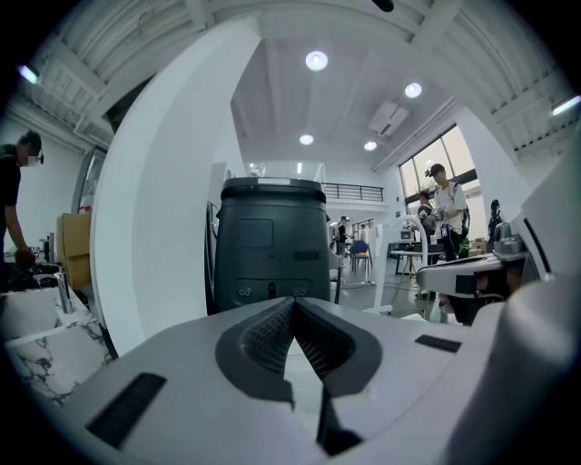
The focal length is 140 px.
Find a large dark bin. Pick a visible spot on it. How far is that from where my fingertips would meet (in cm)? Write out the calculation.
Where the fingertips would meet: pixel (301, 292), depth ≈ 11.0 cm
Large dark bin: pixel (270, 249), depth ≈ 55.9 cm
Forward = object depth - fingertip depth = 55.9 - 11.0 = 44.9 cm
Right of the fingertips ≈ -9.7 cm
Down from the fingertips ≈ 2.7 cm
Straight-line distance = √(forward² + right² + down²) = √(44.9² + (-9.7)² + 2.7²) = 46.0 cm
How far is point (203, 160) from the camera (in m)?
0.343
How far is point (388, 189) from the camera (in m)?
5.484
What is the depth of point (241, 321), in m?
0.066
